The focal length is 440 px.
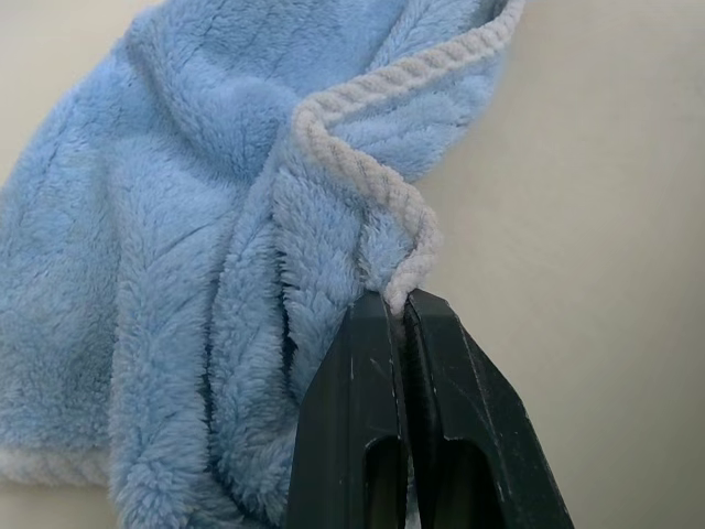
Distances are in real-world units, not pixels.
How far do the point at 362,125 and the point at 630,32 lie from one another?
0.116 metres

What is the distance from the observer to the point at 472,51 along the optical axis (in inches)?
4.33

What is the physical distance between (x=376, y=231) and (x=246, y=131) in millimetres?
45

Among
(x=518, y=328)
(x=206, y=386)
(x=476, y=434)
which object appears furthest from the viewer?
(x=518, y=328)

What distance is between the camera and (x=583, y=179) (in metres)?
0.126

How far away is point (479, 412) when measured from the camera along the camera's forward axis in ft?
0.200

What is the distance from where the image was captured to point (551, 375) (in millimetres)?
103

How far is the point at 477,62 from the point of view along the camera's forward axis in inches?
4.39

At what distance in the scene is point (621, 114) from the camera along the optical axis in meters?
0.135

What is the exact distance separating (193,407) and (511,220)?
0.303 feet

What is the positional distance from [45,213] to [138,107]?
1.46 inches

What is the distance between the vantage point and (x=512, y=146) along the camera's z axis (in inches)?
5.06

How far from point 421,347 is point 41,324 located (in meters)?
0.086

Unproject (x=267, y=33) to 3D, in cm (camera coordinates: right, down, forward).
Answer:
(-2.4, -6.4, 11.9)

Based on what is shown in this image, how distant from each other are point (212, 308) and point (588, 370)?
0.088 metres

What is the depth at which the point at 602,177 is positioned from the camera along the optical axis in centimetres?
12.6

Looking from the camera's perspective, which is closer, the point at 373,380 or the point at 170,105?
the point at 373,380

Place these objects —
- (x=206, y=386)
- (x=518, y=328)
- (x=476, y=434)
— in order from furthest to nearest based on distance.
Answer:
(x=518, y=328), (x=206, y=386), (x=476, y=434)

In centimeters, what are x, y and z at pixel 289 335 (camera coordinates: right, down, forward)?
(-1.3, 1.4, 8.7)

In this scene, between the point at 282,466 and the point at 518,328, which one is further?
the point at 518,328

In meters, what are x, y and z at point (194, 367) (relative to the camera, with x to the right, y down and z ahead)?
(-0.031, 0.020, 0.083)

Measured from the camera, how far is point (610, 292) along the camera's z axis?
4.38 inches

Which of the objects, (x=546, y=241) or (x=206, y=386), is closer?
(x=206, y=386)
